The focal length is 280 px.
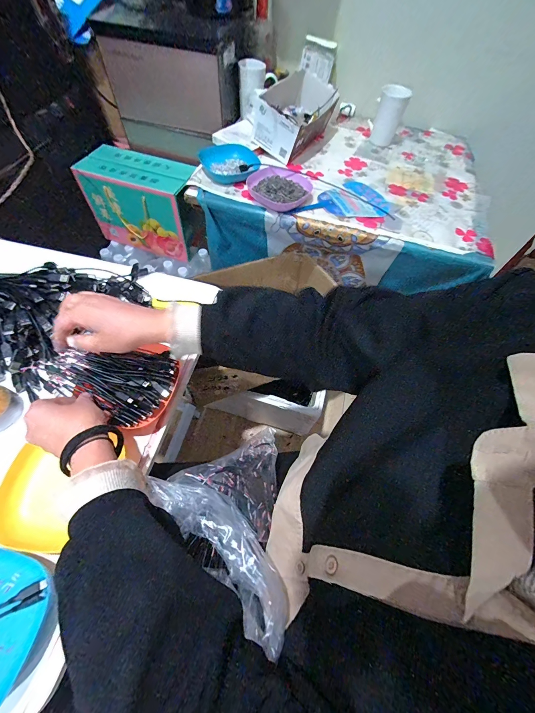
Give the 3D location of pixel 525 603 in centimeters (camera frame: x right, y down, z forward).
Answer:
(12.7, 12.1, 13.9)

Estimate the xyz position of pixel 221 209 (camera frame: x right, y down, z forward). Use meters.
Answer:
(-0.110, -0.349, 0.673)

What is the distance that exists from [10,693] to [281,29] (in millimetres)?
1386

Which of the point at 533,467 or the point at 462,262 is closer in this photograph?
the point at 533,467

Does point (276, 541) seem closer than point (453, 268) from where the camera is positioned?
Yes

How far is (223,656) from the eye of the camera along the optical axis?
21.8cm

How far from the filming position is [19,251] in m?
0.587

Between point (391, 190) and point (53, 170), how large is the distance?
0.935 meters

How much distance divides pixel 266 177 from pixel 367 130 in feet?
1.410

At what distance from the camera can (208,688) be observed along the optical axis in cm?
19.7

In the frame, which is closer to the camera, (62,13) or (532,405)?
(532,405)

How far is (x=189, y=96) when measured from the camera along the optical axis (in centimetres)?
71.9

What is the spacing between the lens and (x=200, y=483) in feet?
1.057

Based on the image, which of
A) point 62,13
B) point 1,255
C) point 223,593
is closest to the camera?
point 223,593

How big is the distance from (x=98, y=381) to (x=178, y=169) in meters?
0.722

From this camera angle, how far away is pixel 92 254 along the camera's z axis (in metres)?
0.962

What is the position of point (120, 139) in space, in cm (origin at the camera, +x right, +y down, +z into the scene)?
(-45.3, -66.8, 87.5)

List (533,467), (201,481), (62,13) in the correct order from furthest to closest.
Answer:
(62,13)
(201,481)
(533,467)

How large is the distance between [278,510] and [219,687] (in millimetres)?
149

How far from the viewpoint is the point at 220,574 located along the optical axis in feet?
0.868

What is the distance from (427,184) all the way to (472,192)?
120 mm

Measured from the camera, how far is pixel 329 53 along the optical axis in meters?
0.750

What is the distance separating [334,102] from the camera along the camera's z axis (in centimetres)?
77.6
